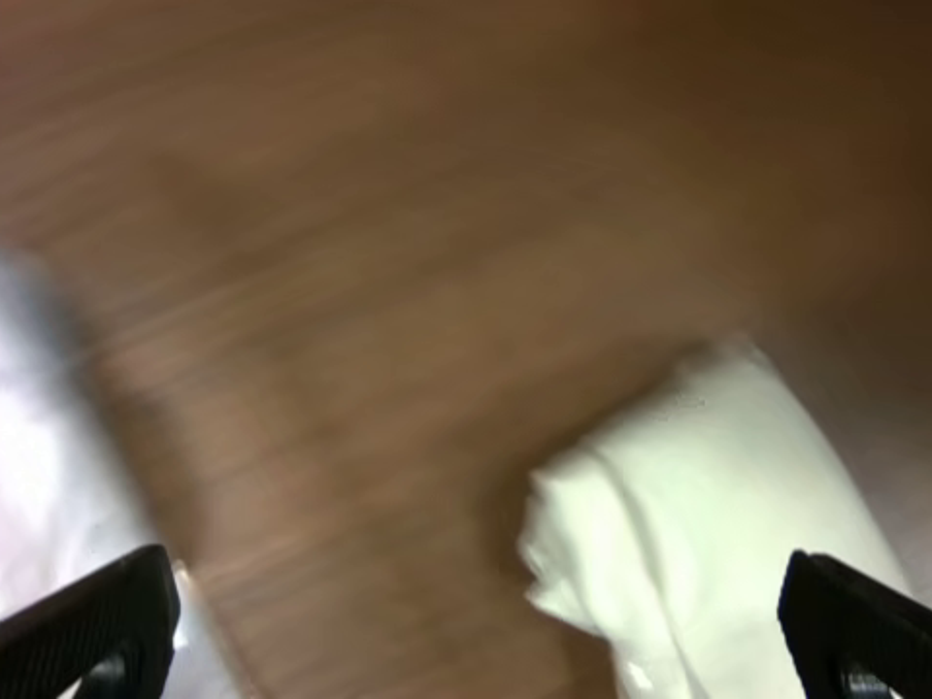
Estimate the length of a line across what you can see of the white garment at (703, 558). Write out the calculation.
True size ≈ 15.3 cm
Edge pixels: (596, 633), (841, 464)
Size in pixels = sqrt((841 - 596)^2 + (633 - 464)^2) = 298 px
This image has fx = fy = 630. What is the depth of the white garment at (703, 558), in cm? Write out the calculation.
Distance = focal length * true size / size in pixels = 630 * 15.3 / 298 = 32.3 cm
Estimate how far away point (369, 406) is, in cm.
34.6
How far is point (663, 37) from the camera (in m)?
0.371
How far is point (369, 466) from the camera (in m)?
0.343
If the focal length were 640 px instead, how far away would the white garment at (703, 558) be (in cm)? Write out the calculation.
Distance = focal length * true size / size in pixels = 640 * 15.3 / 298 = 32.9 cm
